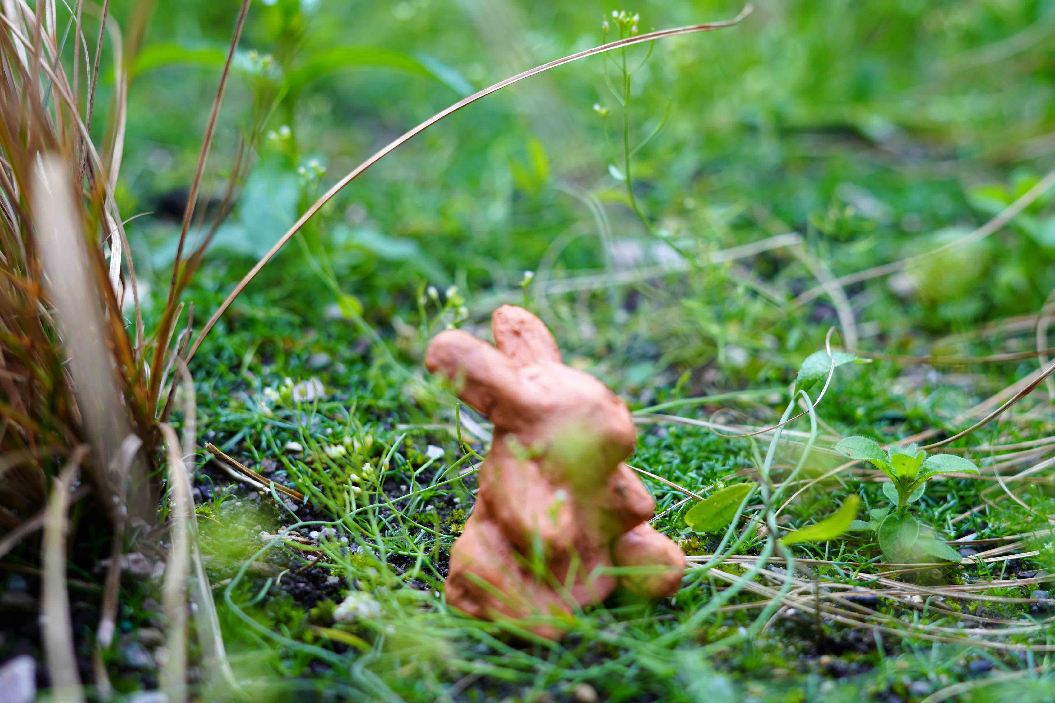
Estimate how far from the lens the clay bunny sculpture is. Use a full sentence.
The distance between the lens and the clay bunny sculpture is 18.5 centimetres.
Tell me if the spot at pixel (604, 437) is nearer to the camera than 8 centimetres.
No.
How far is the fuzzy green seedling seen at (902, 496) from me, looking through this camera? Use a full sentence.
In this image, the depth of the fuzzy green seedling seen at (902, 496) is roughly 21.7 centimetres.
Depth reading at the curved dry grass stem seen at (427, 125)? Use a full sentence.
The curved dry grass stem seen at (427, 125) sits 21.7 centimetres from the camera.
